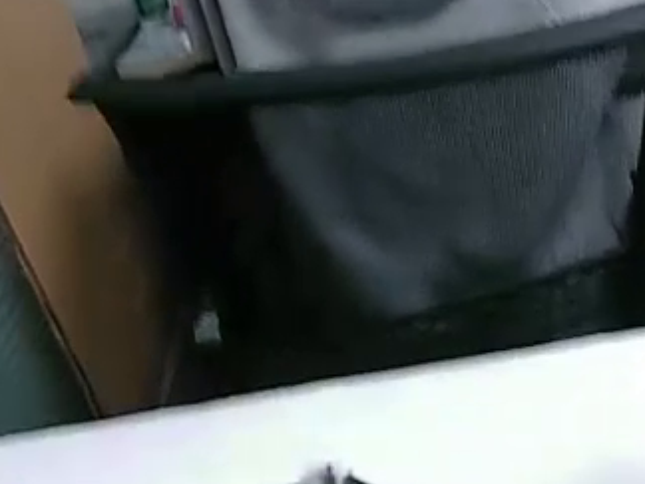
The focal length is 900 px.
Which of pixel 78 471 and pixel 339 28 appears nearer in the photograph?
pixel 78 471

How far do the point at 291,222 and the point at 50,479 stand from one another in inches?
14.35

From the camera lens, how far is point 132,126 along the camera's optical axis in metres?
0.782

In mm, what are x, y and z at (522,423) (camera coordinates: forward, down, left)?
(491, 100, -111)

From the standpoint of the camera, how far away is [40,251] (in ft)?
3.671

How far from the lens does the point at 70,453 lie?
54.3 centimetres

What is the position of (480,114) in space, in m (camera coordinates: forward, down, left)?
(0.782, -0.109, -0.136)

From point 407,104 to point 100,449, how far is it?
0.396m

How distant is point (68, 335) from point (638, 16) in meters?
0.768

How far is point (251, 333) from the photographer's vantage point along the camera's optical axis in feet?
2.977

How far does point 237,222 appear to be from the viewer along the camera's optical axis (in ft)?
2.781

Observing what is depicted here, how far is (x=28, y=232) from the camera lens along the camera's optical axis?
1.100 m

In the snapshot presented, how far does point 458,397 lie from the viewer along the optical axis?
0.519 metres

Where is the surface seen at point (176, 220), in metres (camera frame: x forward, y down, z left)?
(0.828, -0.019, 0.132)

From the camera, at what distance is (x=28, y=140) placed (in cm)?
115.1

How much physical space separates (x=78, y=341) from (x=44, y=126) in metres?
0.279

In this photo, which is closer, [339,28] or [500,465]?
[500,465]

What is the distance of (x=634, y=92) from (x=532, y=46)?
142mm

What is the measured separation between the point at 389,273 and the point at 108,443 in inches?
15.29

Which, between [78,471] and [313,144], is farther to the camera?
[313,144]

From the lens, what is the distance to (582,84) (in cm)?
78.4
